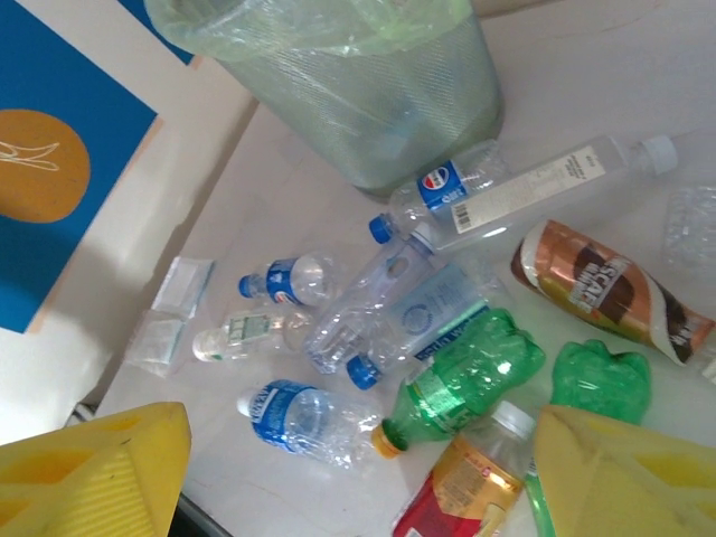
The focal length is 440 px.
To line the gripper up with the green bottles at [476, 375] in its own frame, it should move 3.5 inches to the right and 5.9 inches down.
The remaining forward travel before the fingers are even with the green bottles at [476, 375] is 7.6 inches.
